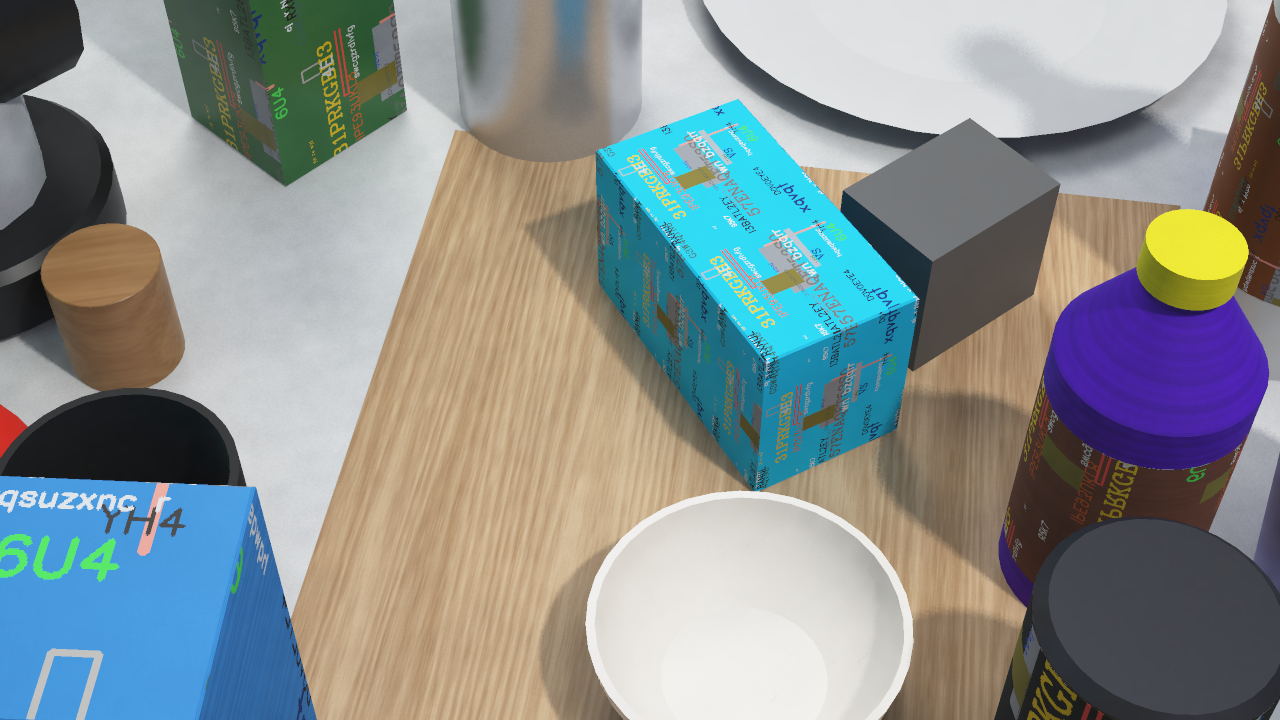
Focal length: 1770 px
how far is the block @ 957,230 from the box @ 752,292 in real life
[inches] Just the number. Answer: 3.7
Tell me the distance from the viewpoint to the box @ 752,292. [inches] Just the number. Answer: 25.0
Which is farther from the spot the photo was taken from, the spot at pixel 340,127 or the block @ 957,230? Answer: spot at pixel 340,127
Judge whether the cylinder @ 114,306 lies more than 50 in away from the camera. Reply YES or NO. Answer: NO
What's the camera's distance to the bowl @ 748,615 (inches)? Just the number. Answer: 24.7
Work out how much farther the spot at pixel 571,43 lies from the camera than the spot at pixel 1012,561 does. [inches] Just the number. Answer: 4.4
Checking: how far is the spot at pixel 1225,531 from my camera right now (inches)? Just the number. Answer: 25.9
